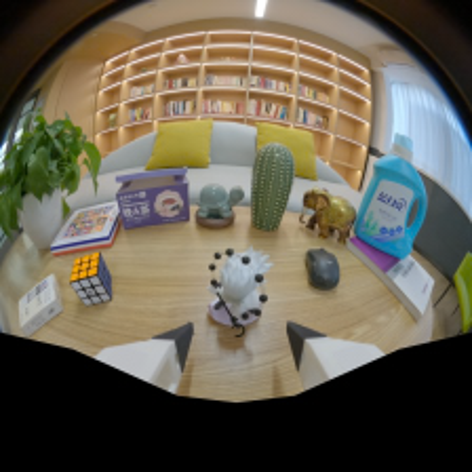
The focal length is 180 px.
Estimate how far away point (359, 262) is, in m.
0.316
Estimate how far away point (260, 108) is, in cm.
181.9
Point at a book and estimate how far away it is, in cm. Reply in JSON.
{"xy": [386, 268], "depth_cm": 27.0}
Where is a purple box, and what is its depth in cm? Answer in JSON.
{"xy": [150, 197], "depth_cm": 34.7}
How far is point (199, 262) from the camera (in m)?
0.299
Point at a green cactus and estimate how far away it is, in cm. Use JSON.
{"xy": [274, 165], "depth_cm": 30.9}
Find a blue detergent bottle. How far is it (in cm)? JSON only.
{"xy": [388, 199], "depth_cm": 27.0}
